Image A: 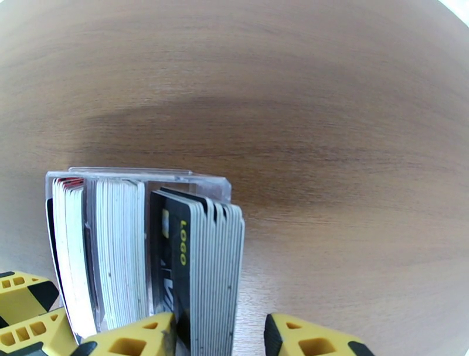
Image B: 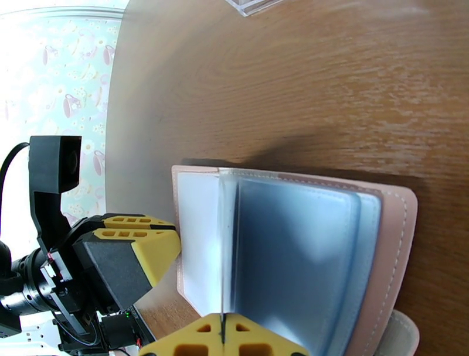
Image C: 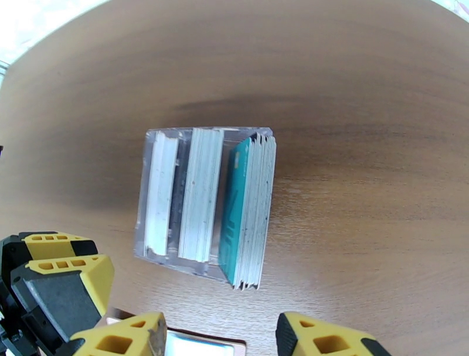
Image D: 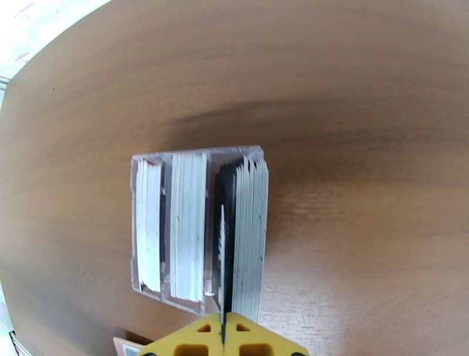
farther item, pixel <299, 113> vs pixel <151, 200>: pixel <299, 113>
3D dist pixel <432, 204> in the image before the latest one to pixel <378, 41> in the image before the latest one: 18 cm
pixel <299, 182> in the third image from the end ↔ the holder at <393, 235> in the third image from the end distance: 4 cm
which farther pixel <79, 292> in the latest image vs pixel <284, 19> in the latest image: pixel <79, 292> in the latest image
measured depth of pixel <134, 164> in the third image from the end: 29 cm
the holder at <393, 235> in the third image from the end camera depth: 6 cm
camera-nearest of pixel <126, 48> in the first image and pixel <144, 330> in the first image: pixel <144, 330> in the first image
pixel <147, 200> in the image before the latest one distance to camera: 17 cm
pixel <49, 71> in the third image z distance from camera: 28 cm
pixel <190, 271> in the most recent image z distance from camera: 14 cm
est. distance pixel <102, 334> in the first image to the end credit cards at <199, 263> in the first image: 4 cm
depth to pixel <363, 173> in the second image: 8 cm
